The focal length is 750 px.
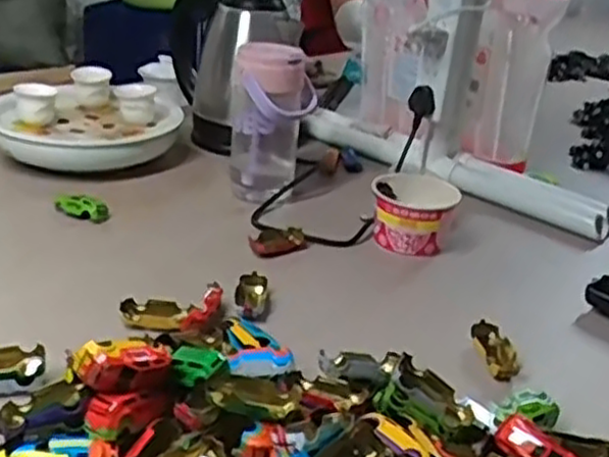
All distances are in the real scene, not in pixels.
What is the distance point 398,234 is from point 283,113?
191 mm

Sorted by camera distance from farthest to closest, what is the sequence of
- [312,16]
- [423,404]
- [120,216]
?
1. [312,16]
2. [120,216]
3. [423,404]

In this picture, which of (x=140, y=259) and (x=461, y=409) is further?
(x=140, y=259)

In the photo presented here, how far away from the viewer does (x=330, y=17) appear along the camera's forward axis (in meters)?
1.834

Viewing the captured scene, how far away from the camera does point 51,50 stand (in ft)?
7.886

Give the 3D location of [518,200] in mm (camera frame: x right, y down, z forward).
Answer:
(256, -34, 898)

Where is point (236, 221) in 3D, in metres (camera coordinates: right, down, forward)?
(-0.078, -0.008, 0.859)

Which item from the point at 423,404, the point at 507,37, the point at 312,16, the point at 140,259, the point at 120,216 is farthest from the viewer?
the point at 312,16

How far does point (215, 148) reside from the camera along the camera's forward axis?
104.8cm

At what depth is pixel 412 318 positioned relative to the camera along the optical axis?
697mm

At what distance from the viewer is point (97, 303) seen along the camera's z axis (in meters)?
0.684

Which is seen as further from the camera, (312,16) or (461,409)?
(312,16)

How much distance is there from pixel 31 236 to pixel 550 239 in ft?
1.878

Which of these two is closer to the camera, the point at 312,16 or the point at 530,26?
the point at 530,26

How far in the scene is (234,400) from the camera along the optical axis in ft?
1.723

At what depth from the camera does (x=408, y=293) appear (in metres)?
0.715

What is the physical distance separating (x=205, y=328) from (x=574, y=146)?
662 millimetres

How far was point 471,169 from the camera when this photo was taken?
950 millimetres

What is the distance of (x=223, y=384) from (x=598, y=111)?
2.749 ft

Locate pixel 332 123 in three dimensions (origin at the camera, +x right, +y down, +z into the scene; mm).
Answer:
(40, -152, 1096)

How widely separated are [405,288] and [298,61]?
296 millimetres

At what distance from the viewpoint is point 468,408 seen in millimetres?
538

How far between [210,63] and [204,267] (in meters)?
0.399
